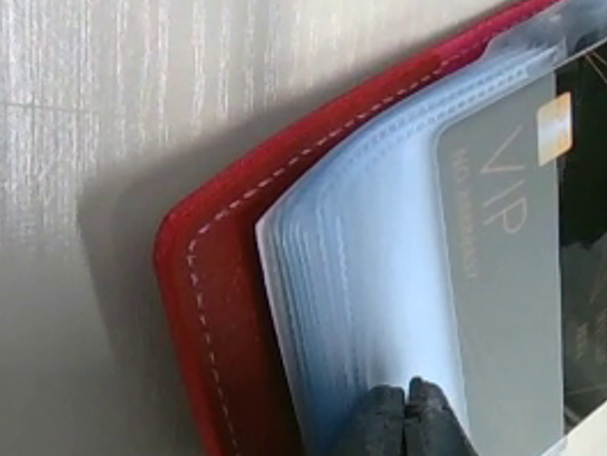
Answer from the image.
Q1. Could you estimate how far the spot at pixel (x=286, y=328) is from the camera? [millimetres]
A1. 122 mm.

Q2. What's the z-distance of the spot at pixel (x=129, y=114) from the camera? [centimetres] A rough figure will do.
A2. 11 cm.

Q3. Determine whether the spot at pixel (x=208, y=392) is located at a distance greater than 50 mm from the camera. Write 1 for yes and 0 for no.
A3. 1

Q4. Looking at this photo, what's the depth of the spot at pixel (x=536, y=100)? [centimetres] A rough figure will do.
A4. 15 cm.

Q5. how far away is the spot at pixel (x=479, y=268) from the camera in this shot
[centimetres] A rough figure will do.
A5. 15 cm.

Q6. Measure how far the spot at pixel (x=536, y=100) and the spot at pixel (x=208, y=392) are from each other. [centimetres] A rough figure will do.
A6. 7 cm.

